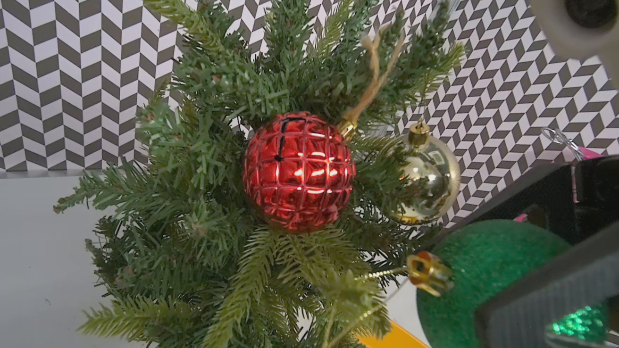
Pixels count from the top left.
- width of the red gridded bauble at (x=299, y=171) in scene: 5.1 centimetres
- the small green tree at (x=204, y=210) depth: 14.4 centimetres
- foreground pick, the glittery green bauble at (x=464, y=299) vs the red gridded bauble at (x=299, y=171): the glittery green bauble
